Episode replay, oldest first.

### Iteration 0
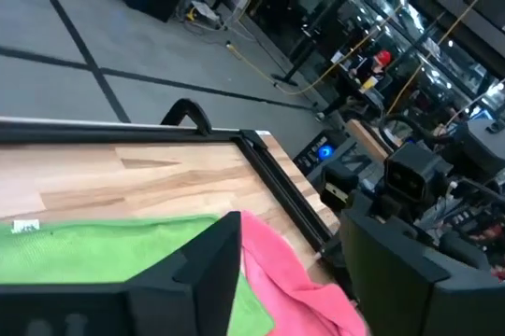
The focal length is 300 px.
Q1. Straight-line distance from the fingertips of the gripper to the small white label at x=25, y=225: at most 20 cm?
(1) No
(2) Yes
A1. 1


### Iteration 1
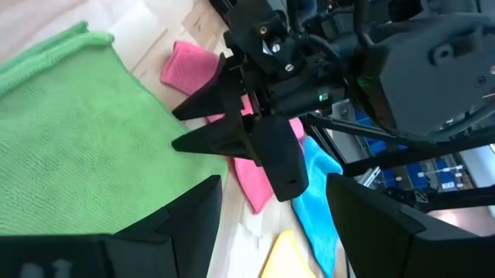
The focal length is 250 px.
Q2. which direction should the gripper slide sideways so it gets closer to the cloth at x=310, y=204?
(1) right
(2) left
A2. 1

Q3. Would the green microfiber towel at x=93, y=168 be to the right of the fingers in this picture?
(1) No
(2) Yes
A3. 1

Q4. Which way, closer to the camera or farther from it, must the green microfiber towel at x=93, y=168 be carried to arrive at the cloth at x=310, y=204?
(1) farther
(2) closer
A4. 1

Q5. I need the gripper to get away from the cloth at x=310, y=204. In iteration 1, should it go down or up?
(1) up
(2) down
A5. 1

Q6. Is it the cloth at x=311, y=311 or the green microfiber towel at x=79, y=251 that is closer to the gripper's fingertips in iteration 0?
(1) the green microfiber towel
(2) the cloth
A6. 1


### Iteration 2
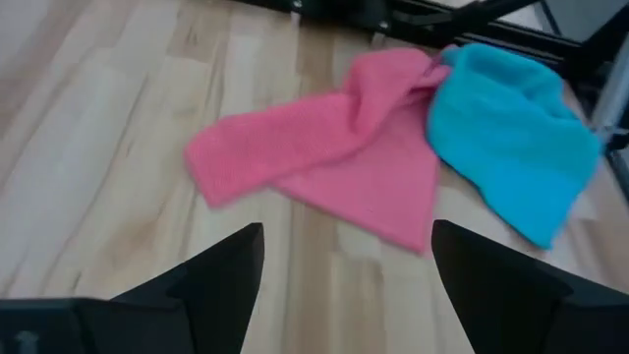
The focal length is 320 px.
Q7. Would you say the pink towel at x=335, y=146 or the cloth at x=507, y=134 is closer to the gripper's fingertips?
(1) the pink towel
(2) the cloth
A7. 1

